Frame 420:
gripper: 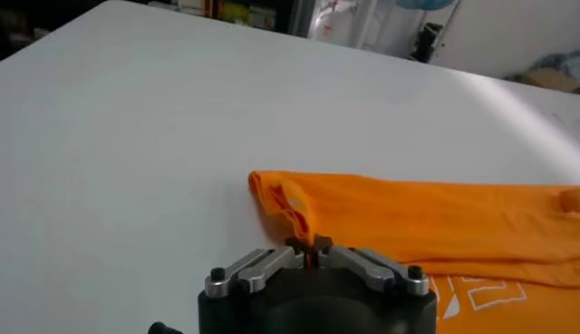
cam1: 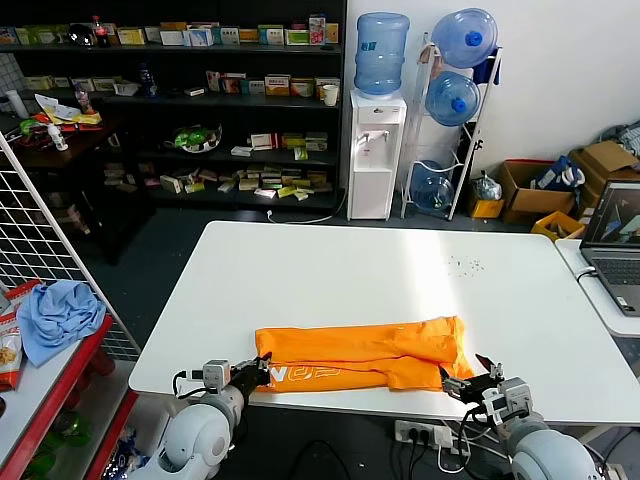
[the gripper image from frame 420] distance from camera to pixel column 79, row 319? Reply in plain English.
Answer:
16.8 centimetres from the camera.
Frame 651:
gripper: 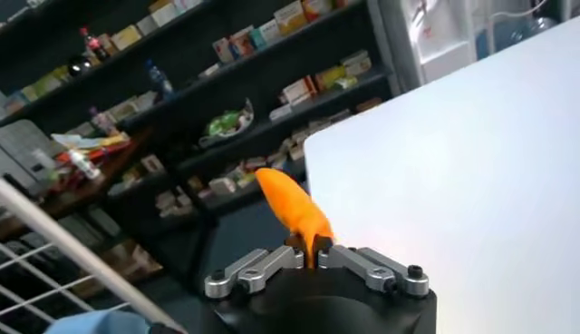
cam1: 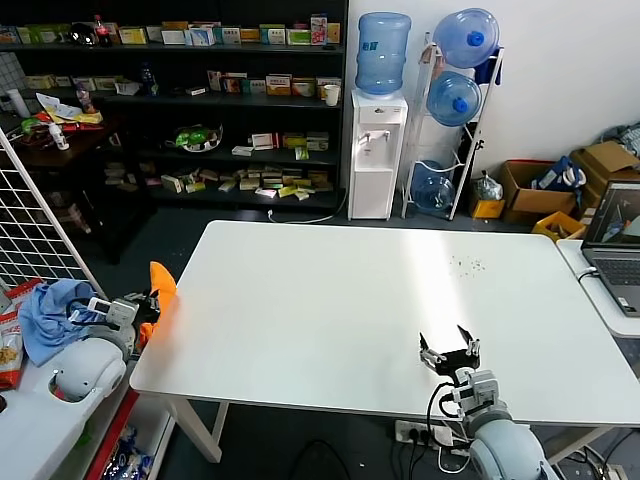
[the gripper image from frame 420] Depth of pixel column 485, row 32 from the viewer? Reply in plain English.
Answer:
186.1 centimetres.
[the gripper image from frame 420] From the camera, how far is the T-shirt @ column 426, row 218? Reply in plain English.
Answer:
Roughly 28.9 centimetres from the viewpoint.
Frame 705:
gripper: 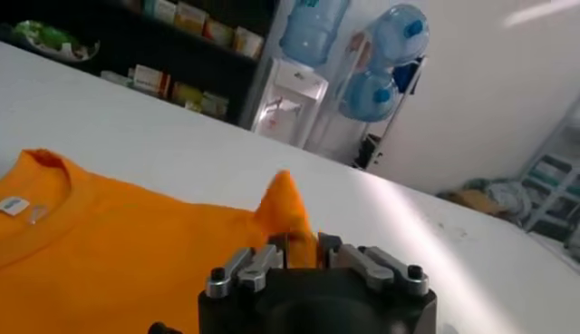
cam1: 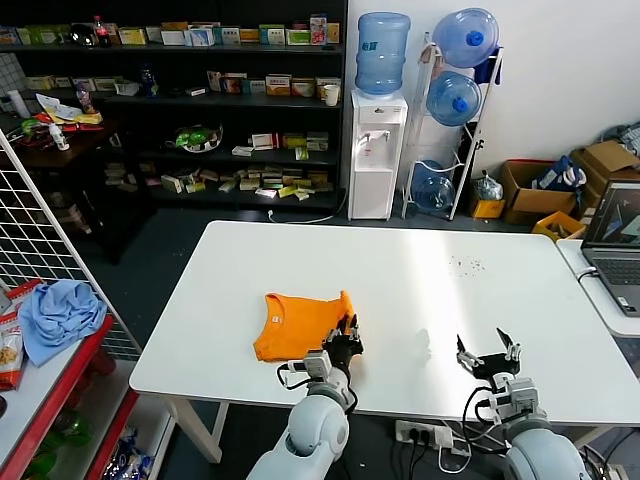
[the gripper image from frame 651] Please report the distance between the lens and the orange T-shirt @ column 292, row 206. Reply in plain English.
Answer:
It's roughly 26.2 centimetres from the lens.
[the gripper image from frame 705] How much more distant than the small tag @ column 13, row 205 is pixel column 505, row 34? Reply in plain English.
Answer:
It's 156.5 centimetres farther away.
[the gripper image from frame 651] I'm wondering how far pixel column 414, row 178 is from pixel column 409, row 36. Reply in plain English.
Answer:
Roughly 121.6 centimetres.
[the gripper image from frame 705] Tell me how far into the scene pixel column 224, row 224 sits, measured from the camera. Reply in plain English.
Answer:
It's 28.7 centimetres away.
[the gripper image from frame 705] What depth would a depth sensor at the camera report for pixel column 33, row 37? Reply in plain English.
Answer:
Roughly 137.7 centimetres from the viewpoint.
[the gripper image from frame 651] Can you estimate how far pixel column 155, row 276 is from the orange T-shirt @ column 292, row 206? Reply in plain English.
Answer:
Straight line: 189.2 centimetres.
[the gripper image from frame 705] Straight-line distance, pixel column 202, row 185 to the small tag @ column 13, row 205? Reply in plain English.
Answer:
Roughly 17.4 centimetres.
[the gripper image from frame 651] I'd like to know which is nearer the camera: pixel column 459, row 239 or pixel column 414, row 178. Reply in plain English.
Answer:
Pixel column 459, row 239 is closer to the camera.
